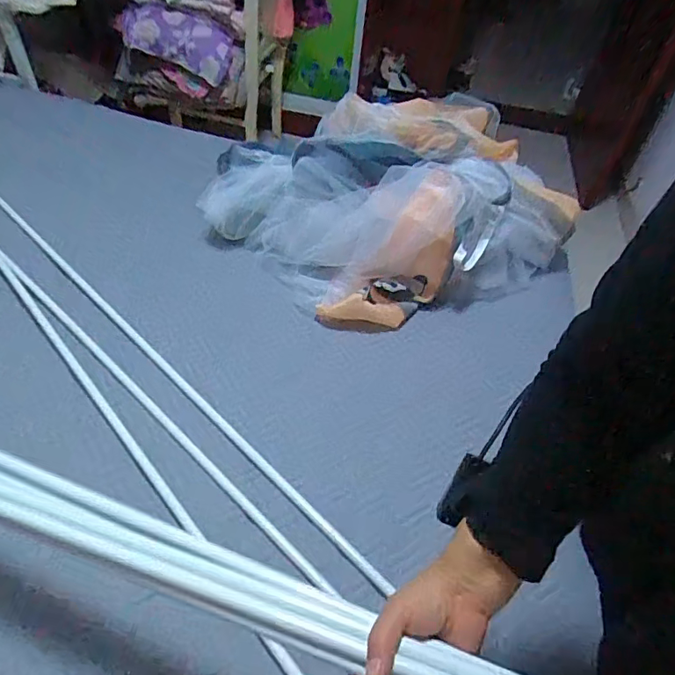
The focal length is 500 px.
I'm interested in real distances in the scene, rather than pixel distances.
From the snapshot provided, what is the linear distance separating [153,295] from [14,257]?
0.311 metres

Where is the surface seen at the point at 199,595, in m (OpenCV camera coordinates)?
(-0.120, 0.223, 0.436)

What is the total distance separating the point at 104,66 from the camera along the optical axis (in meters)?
1.977

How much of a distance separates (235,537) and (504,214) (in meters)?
0.781

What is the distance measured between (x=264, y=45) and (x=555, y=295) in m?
1.609

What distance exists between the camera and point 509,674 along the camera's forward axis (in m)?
0.402

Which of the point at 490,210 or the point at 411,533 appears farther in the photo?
the point at 490,210

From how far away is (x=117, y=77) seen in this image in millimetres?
1954

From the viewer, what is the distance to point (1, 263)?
1034 millimetres

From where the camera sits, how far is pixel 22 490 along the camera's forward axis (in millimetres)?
508

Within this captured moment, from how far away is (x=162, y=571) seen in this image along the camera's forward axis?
44.9 centimetres

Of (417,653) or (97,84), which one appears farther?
(97,84)

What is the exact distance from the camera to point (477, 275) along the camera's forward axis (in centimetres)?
103.9

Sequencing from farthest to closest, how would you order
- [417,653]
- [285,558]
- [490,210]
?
[490,210] > [285,558] > [417,653]

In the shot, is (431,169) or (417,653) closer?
(417,653)

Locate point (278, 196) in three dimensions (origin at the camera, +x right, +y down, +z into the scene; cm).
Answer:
(-12.4, -29.4, 105.0)

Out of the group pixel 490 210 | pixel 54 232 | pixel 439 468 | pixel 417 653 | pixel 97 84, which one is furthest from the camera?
pixel 97 84

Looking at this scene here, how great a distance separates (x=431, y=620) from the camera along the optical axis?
0.421 meters

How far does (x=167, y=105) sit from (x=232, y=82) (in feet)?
1.019

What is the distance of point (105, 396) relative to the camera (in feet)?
2.727

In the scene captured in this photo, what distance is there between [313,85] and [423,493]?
88.43 inches

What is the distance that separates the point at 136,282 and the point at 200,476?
18.31 inches

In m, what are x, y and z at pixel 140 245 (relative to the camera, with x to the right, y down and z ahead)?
(-0.428, -0.199, 1.092)
